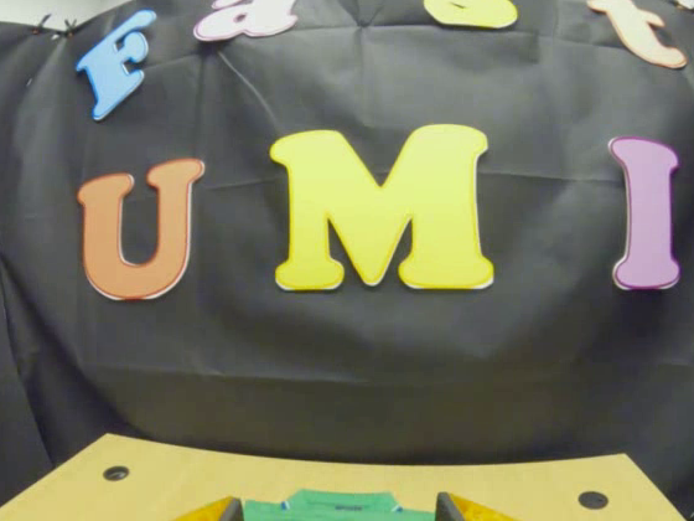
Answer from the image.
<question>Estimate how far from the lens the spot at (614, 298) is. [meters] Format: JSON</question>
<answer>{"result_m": 0.569}</answer>
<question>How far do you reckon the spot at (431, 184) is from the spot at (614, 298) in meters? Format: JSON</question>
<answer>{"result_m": 0.376}</answer>
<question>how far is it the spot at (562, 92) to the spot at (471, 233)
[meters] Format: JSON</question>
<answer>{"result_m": 0.385}</answer>
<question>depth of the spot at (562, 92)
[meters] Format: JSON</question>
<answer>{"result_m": 0.614}</answer>
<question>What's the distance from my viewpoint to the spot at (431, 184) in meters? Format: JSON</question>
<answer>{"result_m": 0.633}</answer>
